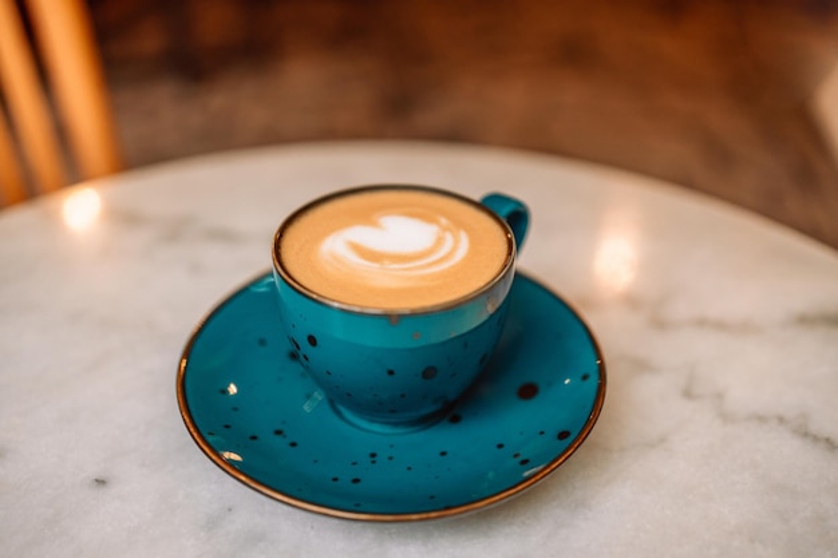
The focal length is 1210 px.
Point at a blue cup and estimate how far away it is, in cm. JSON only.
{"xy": [399, 340], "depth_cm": 40.7}
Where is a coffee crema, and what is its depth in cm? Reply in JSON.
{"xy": [392, 248], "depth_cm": 44.6}
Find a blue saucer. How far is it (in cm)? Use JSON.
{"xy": [390, 466], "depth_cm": 42.5}
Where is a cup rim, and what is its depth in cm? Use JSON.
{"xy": [392, 312], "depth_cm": 40.1}
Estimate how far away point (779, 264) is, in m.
0.548
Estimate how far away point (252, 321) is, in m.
0.485
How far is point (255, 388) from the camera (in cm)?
45.9
